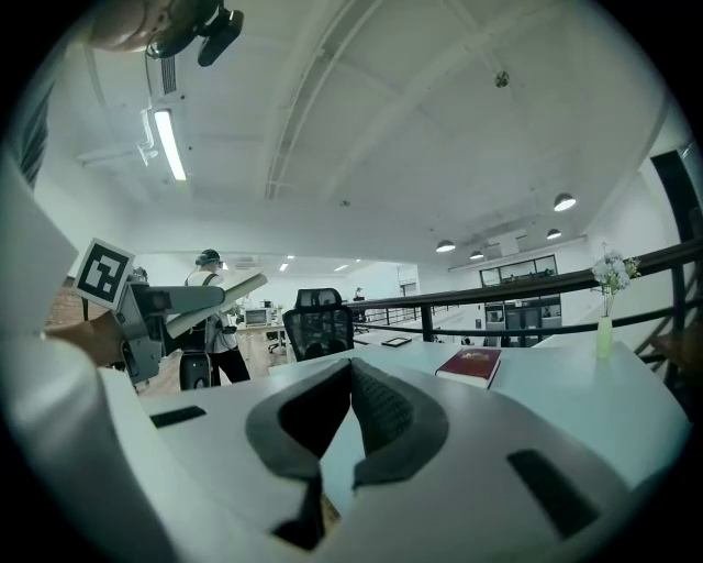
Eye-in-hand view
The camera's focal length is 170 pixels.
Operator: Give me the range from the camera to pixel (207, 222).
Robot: 2.54 m
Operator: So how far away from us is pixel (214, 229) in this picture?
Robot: 2.61 m
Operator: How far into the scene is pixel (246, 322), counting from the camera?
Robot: 2.19 m
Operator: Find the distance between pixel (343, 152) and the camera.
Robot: 2.45 m
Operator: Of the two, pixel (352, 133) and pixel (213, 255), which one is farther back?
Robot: pixel (352, 133)
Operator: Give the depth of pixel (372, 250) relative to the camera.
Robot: 4.17 m
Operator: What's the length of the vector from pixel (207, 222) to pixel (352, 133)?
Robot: 3.10 m
